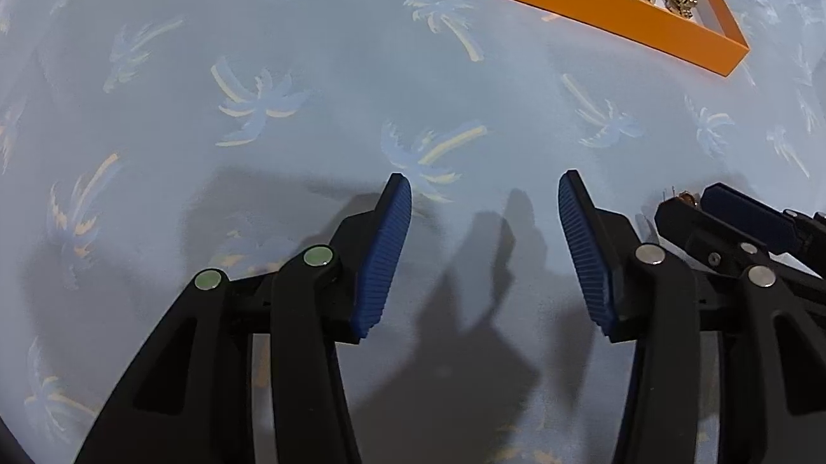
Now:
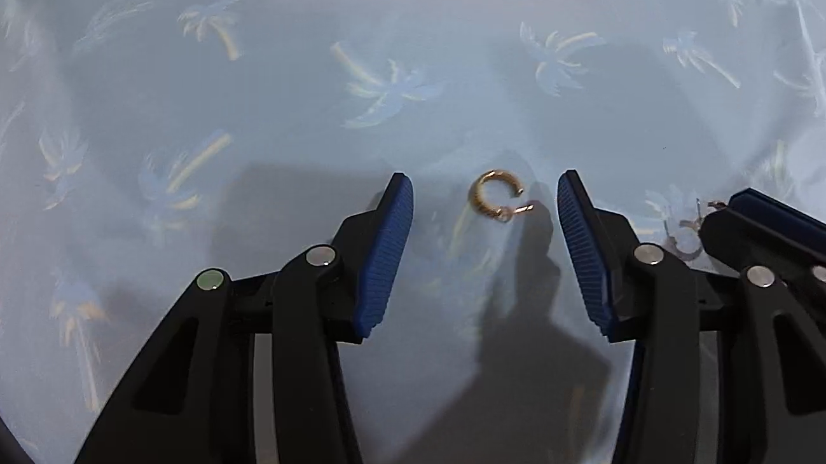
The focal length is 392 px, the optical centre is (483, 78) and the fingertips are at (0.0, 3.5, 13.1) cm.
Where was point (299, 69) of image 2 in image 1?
[537, 87]
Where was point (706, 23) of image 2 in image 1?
[791, 124]
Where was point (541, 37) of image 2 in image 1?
[697, 109]
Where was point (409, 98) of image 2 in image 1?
[624, 133]
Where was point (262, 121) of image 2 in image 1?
[513, 123]
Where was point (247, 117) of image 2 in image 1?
[495, 115]
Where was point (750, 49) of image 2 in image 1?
[817, 151]
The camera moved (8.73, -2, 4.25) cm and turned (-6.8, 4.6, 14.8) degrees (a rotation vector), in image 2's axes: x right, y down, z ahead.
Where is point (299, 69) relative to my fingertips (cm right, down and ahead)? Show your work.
In image 1: (537, 87)
Lens distortion: too large to triangulate
Depth by eye ≈ 15.4 cm
Right of the camera ≈ -7.8 cm
Down from the camera ≈ -0.4 cm
Offset = (right, down, depth) − fingertips = (-7.8, -0.4, 15.4) − (0.0, 3.5, 13.1) = (-7.8, -3.9, 2.3) cm
Between the fingers? no
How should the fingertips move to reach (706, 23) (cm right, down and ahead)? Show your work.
In image 1: (791, 124)
Lens distortion: too large to triangulate
Depth by eye ≈ 22.7 cm
Right of the camera ≈ 14.7 cm
Down from the camera ≈ -3.6 cm
Offset = (right, down, depth) − fingertips = (14.7, -3.6, 22.7) − (0.0, 3.5, 13.1) = (14.7, -7.1, 9.6) cm
Between the fingers? no
